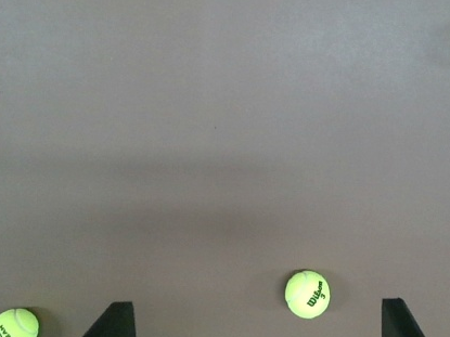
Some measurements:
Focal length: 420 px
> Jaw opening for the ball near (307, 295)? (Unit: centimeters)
7.0 centimeters
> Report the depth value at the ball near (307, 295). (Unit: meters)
0.616 meters
